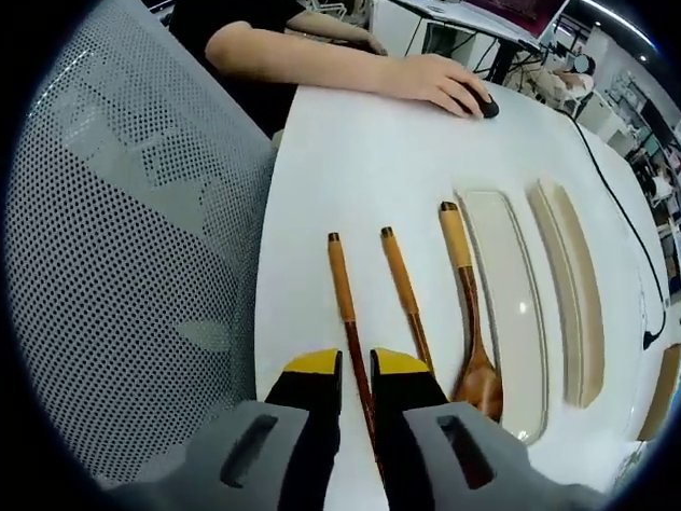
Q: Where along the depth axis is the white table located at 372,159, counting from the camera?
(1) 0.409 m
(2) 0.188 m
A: 2
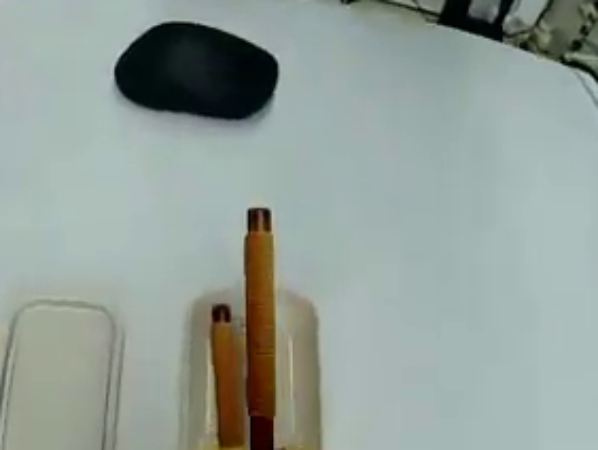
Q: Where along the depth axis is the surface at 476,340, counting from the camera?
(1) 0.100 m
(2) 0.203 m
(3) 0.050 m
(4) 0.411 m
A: 2
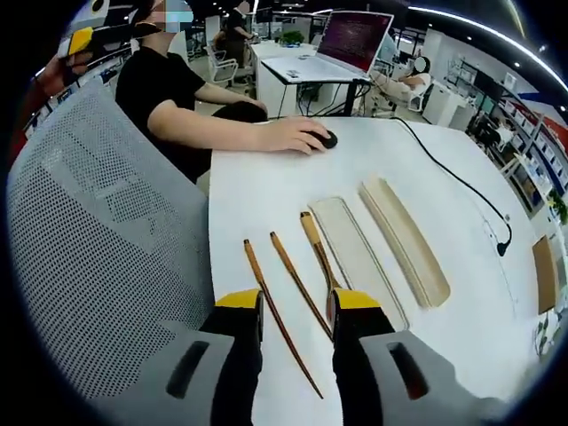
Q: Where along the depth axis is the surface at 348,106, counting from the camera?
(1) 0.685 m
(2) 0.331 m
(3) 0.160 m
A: 1
